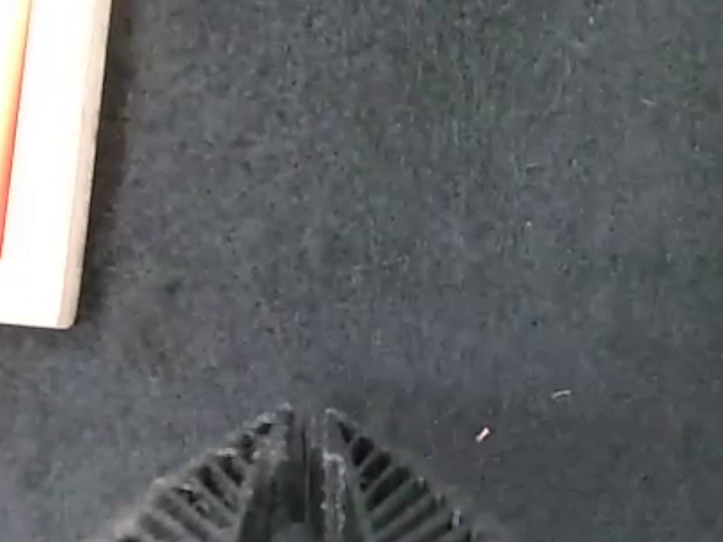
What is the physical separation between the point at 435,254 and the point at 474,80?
0.102ft

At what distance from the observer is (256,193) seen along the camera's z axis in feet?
0.452

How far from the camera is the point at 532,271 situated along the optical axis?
0.451 feet

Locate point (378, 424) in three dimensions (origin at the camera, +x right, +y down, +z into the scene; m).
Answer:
(0.003, 0.026, 0.133)

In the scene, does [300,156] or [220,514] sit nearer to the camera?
[220,514]

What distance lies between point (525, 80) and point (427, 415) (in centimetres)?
6.0

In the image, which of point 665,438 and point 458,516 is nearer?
point 458,516

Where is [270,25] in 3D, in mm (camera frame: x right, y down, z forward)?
(-16, -42, 142)

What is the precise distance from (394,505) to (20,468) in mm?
66

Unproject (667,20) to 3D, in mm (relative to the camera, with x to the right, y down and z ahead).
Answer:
(53, -44, 144)

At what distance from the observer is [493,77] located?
0.142 metres

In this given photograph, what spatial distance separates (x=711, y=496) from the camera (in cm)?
13.3

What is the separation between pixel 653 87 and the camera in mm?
142

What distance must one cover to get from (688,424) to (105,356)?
3.87 inches

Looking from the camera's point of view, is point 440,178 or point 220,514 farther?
point 440,178

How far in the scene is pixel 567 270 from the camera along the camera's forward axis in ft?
0.452

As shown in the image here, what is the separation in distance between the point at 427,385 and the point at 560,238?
3.4 centimetres

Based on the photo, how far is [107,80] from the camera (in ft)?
0.458

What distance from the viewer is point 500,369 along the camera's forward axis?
0.135m

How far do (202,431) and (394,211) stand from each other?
4.9cm

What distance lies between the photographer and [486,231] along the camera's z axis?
138 mm
